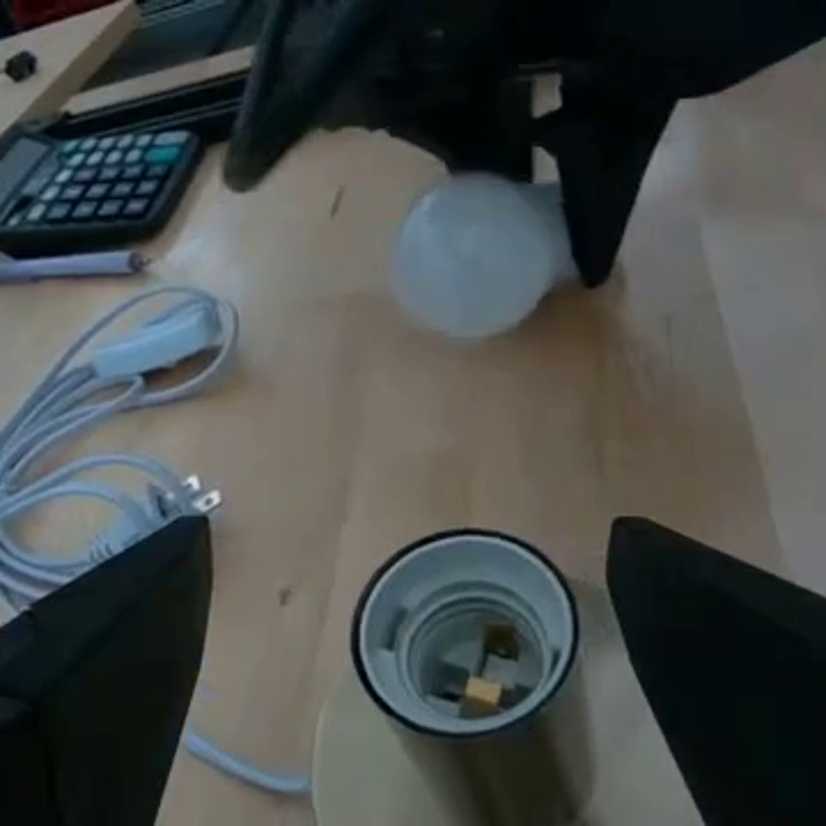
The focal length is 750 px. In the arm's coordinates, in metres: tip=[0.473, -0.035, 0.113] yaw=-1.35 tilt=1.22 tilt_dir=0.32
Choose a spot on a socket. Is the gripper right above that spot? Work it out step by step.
Socket: pixel (466, 636)
Going straight down, the gripper lands at: (440, 644)
Error right in the picture ≈ 0.004 m
Error up in the picture ≈ 0.002 m
Picture right, in the arm's axes = (cos(yaw), sin(yaw)) = (cos(-1.35), sin(-1.35)) = (0.219, -0.976)
Picture up, in the arm's axes = (-sin(yaw), cos(yaw)) = (0.976, 0.219)
Move = error right × picture right + error up × picture up = 0.004 × (0.219, -0.976) + 0.002 × (0.976, 0.219) = (0.003, -0.003) m
New position = tip + move = (0.473, -0.035) + (0.003, -0.003) = (0.476, -0.038) m
Distance to move = √(0.003² + (-0.003)²) = 0.004 m
Lined up (within 0.02 m)? 0.004 < 0.02, so yes
